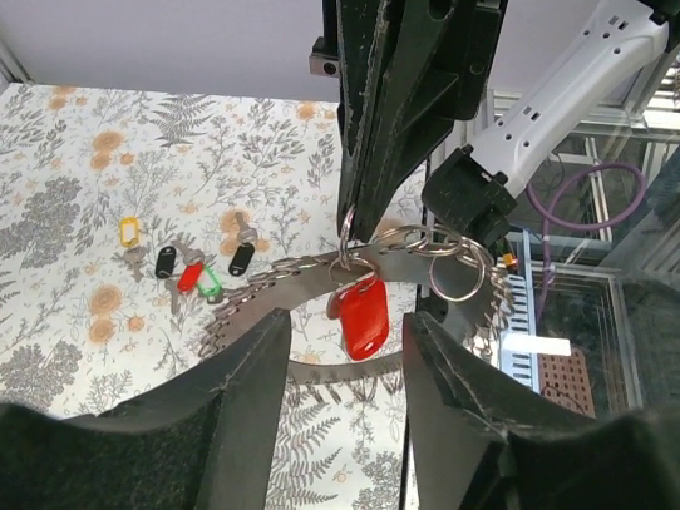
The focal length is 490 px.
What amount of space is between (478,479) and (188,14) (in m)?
0.81

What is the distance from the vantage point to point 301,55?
0.76 metres

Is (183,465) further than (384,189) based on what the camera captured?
No

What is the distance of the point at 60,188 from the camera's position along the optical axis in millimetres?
693

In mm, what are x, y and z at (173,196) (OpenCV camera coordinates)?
(-226, -80, 673)

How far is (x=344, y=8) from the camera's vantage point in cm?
15.9

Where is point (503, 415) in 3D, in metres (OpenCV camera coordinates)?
(0.024, 0.024, 0.071)

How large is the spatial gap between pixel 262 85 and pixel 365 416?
575 mm

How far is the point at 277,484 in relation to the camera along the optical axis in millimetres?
464

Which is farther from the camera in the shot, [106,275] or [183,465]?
[106,275]

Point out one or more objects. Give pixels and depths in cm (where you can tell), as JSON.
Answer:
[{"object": "keyring", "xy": [265, 296]}, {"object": "red key", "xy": [361, 313], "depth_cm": 18.8}, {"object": "keys", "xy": [190, 272], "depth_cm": 59.6}]

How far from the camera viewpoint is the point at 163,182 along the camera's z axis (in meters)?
0.69

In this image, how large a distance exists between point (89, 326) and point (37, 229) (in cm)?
18.1

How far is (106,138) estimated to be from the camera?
74.5 centimetres

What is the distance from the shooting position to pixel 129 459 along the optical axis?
4.7 cm

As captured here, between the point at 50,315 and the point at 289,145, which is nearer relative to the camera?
the point at 50,315

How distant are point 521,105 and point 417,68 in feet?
1.16

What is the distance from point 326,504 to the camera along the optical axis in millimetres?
452
